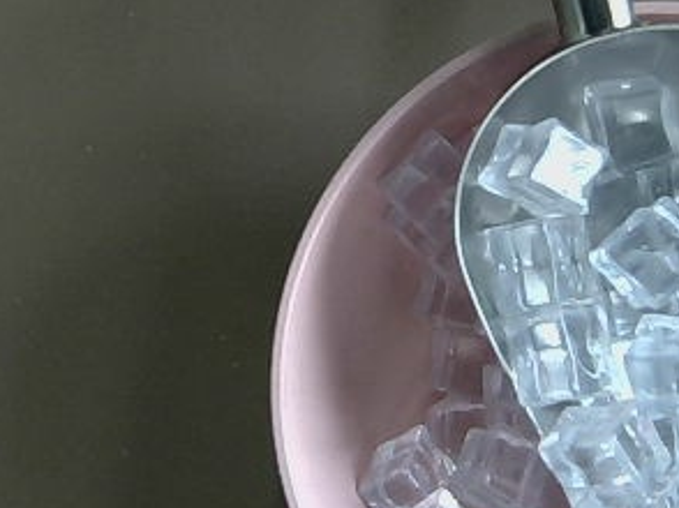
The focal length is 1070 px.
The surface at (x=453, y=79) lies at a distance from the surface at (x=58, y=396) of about 19.2 centimeters.
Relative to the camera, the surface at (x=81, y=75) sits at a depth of 38.6 centimeters.
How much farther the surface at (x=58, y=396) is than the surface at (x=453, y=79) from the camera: 10.4 centimeters.
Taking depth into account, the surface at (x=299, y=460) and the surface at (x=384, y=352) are 6.9 centimeters apart.
